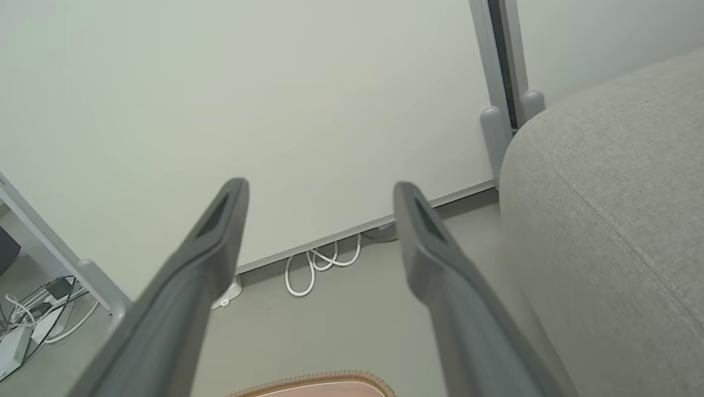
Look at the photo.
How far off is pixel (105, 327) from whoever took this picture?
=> approx. 0.992 metres
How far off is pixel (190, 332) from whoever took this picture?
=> approx. 0.067 metres
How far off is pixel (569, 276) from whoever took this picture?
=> approx. 0.330 metres
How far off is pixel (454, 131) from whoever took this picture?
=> approx. 0.721 metres
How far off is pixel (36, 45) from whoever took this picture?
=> approx. 0.550 metres
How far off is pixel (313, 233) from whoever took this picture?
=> approx. 0.827 metres
